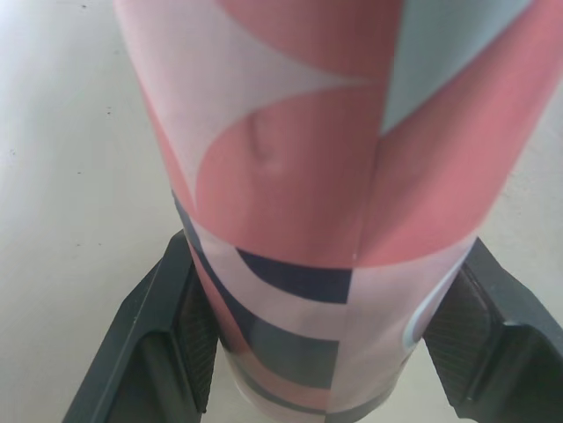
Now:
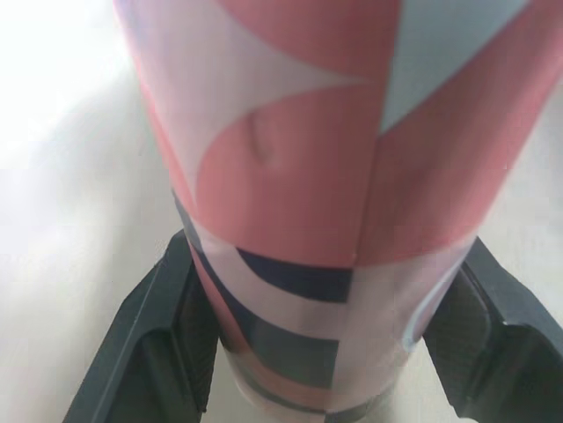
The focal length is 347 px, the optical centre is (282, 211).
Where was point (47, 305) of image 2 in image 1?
[23, 280]
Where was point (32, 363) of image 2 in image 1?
[19, 340]
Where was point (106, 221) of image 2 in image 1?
[73, 187]
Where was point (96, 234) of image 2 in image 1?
[63, 202]
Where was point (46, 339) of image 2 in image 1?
[30, 315]
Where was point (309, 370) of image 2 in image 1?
on the gripper
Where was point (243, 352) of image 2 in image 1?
on the gripper
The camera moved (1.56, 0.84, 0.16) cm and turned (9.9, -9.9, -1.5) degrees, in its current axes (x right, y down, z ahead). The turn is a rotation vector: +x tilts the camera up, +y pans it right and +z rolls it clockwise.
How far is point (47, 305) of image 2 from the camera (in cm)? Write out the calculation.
Match in image 1: (23, 280)
Lens distortion: small
With the camera's turn undone = (23, 280) rotated by (-9.9, 9.9, 1.5) degrees = (95, 328)
Shift in x = 95 − 47 = 48 px
Pixels from centre = 95 − 282 = -187 px
Depth = (focal length × move right − pixels from centre × move ahead) / shift = (347 × 1.56 − (-187) × 0.16) / 48 = (541.32 − (-29.92)) / 48 = 571.24 / 48 = 11.9 cm
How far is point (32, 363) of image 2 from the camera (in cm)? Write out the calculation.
Match in image 1: (19, 340)
Lens distortion: small
With the camera's turn undone = (19, 340) rotated by (-9.9, 9.9, 1.5) degrees = (84, 388)
Shift in x = 84 − 32 = 52 px
Pixels from centre = 84 − 282 = -198 px
Depth = (focal length × move right − pixels from centre × move ahead) / shift = (347 × 1.56 − (-198) × 0.16) / 52 = (541.32 − (-31.68)) / 52 = 573 / 52 = 11.0 cm
